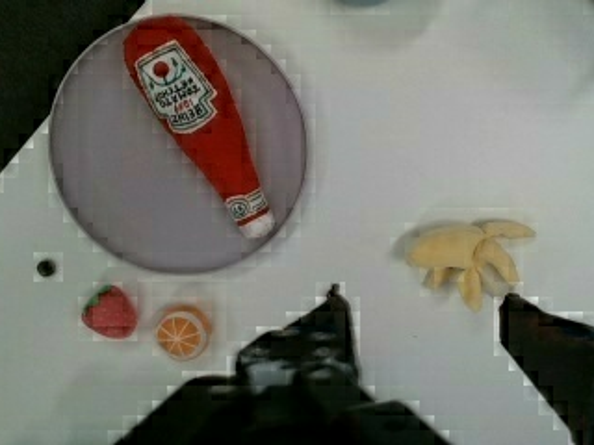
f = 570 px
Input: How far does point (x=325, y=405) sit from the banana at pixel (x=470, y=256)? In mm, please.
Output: Around 492 mm, point to point.
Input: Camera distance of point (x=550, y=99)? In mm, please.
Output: Somewhere near 574 mm.
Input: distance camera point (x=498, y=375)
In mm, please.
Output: I'd say 565 mm.
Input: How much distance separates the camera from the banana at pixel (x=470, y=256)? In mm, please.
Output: Approximately 561 mm.
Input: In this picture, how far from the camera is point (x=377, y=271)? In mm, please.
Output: That's 565 mm.
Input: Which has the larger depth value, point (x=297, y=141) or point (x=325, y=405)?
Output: Point (x=297, y=141) sits farther back.
